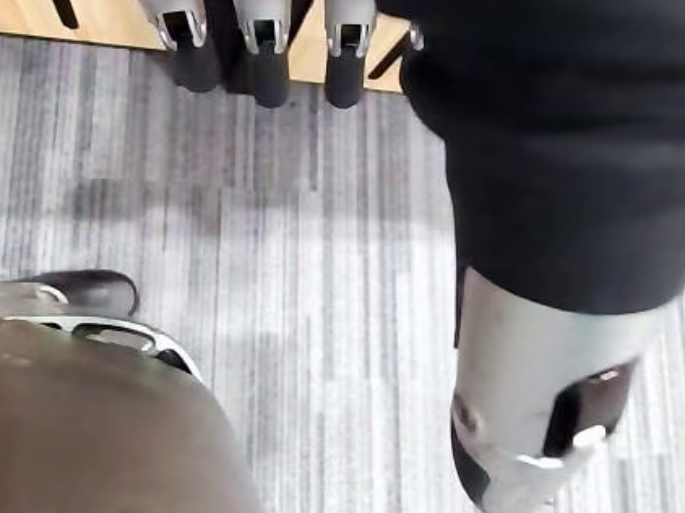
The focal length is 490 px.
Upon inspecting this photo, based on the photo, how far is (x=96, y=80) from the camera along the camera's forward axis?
576 mm

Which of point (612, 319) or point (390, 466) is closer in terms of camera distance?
point (612, 319)

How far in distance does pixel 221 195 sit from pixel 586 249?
0.583 meters

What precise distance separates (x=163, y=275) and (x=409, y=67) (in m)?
0.562

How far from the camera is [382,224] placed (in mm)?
692

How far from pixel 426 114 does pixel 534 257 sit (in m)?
0.027

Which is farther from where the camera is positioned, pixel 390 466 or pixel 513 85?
pixel 390 466

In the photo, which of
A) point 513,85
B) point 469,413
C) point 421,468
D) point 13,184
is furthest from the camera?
point 421,468

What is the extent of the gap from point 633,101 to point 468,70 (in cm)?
2.0

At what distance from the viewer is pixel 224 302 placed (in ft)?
1.999

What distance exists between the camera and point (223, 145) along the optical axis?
2.041 ft

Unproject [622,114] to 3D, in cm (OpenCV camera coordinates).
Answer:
(3.3, -1.7, 5.8)

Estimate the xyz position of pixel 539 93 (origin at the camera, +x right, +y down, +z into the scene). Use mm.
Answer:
(24, -20, 60)

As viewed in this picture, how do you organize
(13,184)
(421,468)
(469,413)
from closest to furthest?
(469,413) < (13,184) < (421,468)

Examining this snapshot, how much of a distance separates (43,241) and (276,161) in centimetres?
29.4

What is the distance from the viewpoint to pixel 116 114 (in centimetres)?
58.1

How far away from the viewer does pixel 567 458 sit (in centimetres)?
10.2

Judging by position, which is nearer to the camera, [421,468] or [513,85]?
[513,85]

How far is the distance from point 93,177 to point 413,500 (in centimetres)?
57.8

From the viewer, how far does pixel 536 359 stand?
8.8 cm

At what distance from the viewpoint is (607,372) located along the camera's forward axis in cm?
8.9

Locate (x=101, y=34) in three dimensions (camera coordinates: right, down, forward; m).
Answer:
(-0.273, -0.250, 0.526)

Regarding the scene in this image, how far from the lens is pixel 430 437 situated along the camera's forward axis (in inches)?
27.28
